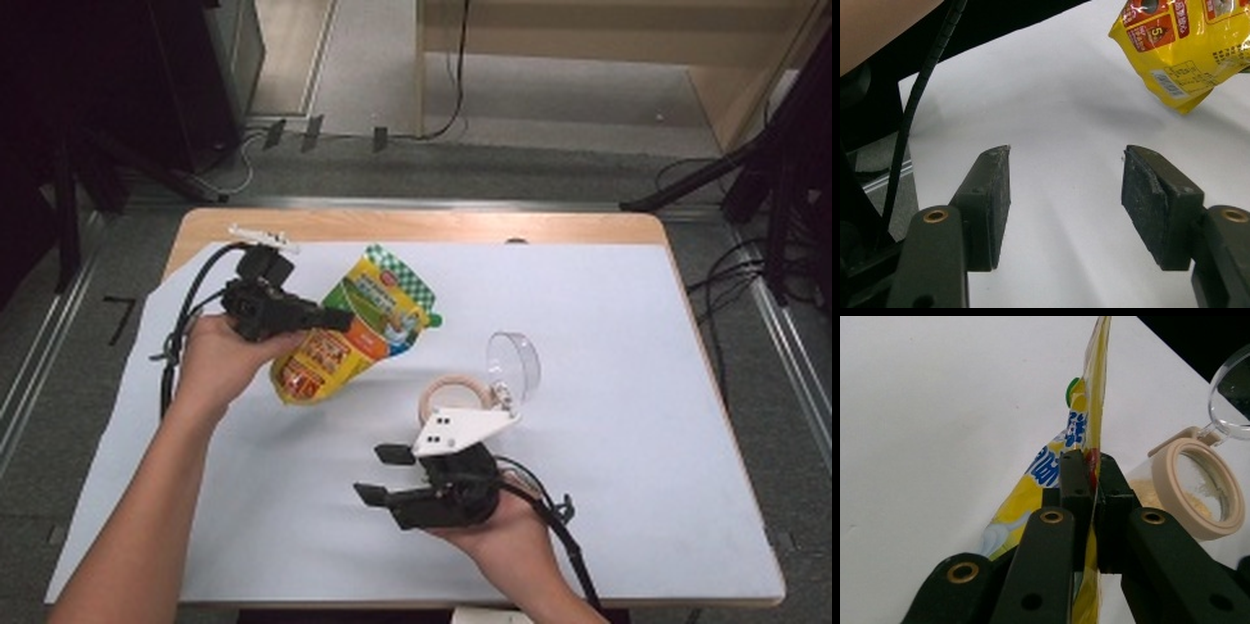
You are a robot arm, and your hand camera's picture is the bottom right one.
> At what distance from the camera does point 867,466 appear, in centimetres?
20.6cm
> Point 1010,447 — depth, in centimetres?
26.1cm
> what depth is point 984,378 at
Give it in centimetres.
28.5cm
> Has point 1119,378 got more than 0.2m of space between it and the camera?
Yes
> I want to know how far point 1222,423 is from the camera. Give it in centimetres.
21.8cm
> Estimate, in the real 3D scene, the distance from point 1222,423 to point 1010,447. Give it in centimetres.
18.1cm
